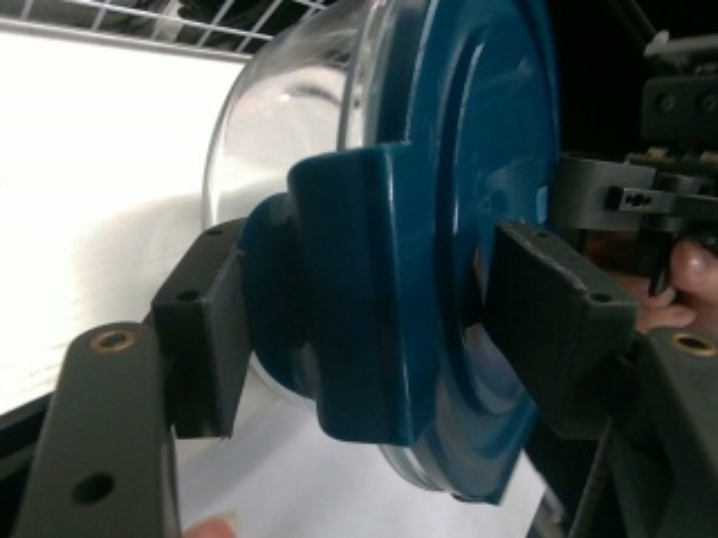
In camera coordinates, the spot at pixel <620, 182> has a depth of 17.3 cm.
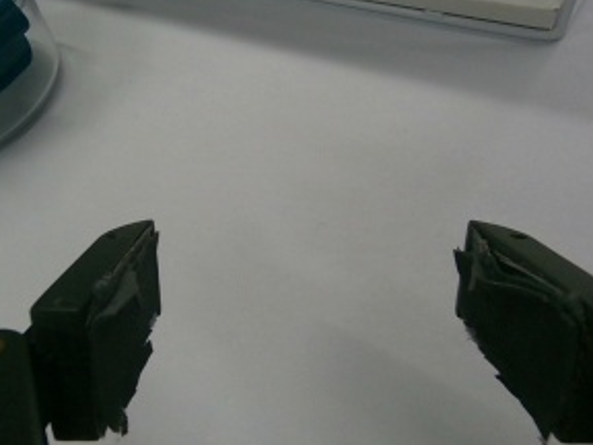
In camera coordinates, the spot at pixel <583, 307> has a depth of 6.8 cm.
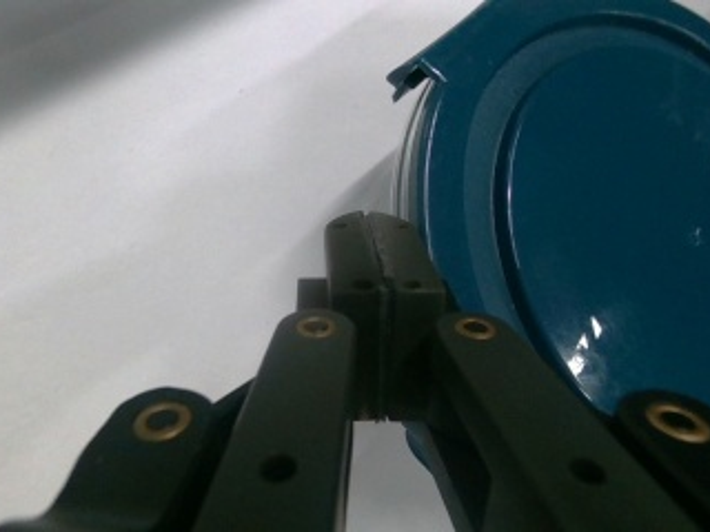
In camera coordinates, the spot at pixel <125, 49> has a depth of 15.4 cm.
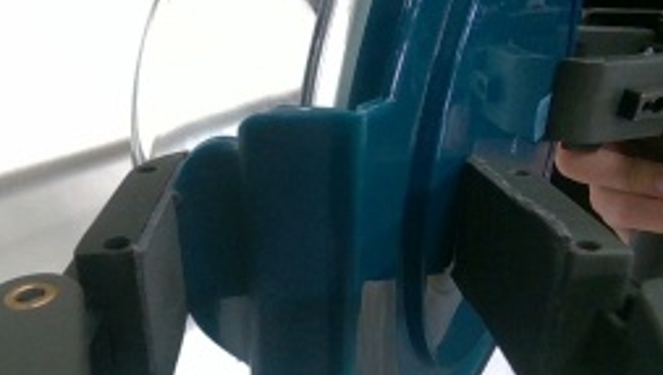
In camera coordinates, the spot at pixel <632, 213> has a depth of 24.7 cm.
